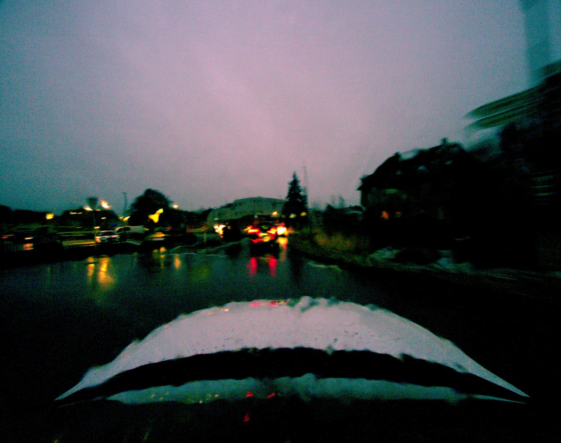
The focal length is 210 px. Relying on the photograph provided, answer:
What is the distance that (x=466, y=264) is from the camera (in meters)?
5.85

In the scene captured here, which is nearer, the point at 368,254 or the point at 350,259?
the point at 350,259

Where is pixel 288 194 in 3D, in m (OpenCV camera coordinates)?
(1.07, -6.82, 55.34)

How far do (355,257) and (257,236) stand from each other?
22.9 ft

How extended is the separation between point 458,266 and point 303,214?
23693 millimetres

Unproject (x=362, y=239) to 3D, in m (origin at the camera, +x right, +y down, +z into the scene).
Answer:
(3.42, 0.83, 9.21)

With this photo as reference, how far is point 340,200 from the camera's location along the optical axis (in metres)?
22.4

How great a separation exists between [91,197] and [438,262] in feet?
66.9

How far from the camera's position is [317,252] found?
9595 millimetres

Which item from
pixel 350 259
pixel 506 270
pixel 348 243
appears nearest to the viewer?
pixel 506 270

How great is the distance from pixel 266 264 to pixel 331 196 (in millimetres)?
15154

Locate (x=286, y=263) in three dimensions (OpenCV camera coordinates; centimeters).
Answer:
(6, 160, 794)

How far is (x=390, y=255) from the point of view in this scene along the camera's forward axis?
7669 millimetres

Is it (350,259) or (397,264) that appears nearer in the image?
(397,264)

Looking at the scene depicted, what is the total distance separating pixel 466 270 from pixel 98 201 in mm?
20600

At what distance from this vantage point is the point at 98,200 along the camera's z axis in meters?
15.0

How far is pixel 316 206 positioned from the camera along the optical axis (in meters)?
28.1

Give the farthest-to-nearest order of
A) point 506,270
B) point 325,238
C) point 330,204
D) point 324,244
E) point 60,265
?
1. point 330,204
2. point 60,265
3. point 325,238
4. point 324,244
5. point 506,270

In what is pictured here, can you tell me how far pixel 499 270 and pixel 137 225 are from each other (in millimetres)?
51833

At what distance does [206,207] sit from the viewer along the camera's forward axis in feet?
149

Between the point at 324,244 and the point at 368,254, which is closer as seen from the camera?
the point at 368,254

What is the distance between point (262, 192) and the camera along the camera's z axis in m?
42.0

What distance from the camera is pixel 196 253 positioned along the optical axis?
38.6ft
